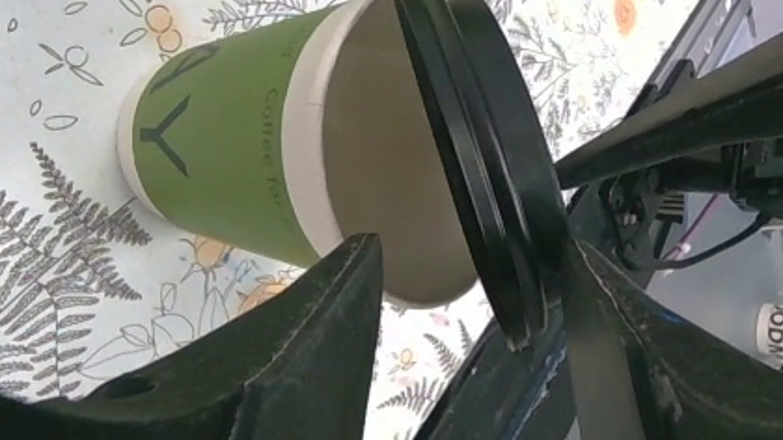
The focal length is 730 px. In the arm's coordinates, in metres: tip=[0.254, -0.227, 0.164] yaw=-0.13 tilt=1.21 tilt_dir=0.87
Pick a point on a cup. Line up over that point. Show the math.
Cup: pixel (278, 140)
Going straight down, the gripper lands at: (470, 255)
Error right in the image ≈ -0.012 m
Error up in the image ≈ 0.024 m
Image right, in the arm's axes = (cos(yaw), sin(yaw)) = (cos(-0.13), sin(-0.13)) = (0.992, -0.130)
Image up, in the arm's axes = (-sin(yaw), cos(yaw)) = (0.130, 0.992)
Move = error right * image right + error up * image up = -0.012 * (0.992, -0.130) + 0.024 * (0.130, 0.992) = (-0.009, 0.025) m
Goal = tip + move = (0.254, -0.227) + (-0.009, 0.025) = (0.245, -0.202) m
Length of the move = sqrt((-0.009)^2 + 0.025^2) = 0.027 m
Lined up already (within 0.02 m)? 0.027 >= 0.02, so no
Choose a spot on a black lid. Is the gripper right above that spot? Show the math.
Black lid: pixel (489, 140)
Going straight down, the gripper lands at: (470, 255)
Error right in the image ≈ -0.008 m (measured in the arm's xy plane; from this camera angle, the point appears right of the landing spot)
Error up in the image ≈ 0.022 m
Image right, in the arm's axes = (cos(yaw), sin(yaw)) = (cos(-0.13), sin(-0.13)) = (0.992, -0.130)
Image up, in the arm's axes = (-sin(yaw), cos(yaw)) = (0.130, 0.992)
Move = error right * image right + error up * image up = -0.008 * (0.992, -0.130) + 0.022 * (0.130, 0.992) = (-0.005, 0.023) m
Goal = tip + move = (0.254, -0.227) + (-0.005, 0.023) = (0.249, -0.204) m
Length of the move = sqrt((-0.005)^2 + 0.023^2) = 0.024 m
Lined up (within 0.02 m)? 0.024 >= 0.02, so no
